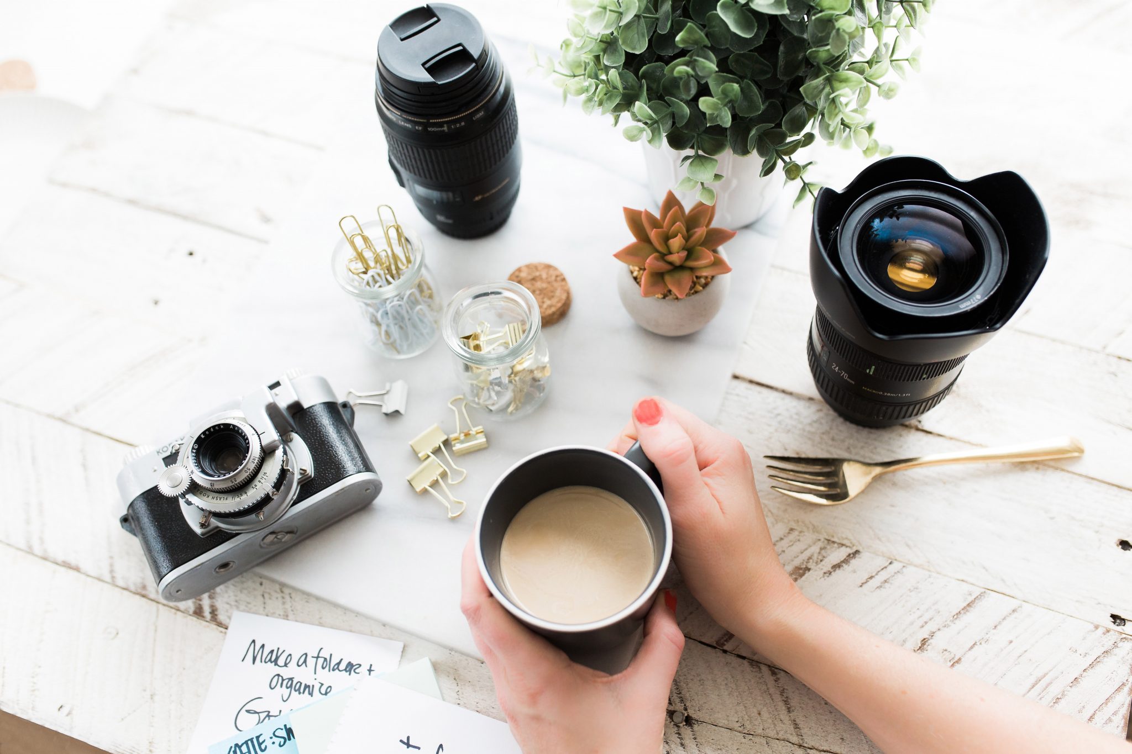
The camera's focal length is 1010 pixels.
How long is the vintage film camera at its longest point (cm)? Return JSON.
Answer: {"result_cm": 13.1}
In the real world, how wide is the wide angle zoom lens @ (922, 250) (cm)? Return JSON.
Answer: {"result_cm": 8.4}
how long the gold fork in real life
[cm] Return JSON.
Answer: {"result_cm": 17.8}
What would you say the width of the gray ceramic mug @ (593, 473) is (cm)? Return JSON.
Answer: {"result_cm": 9.0}
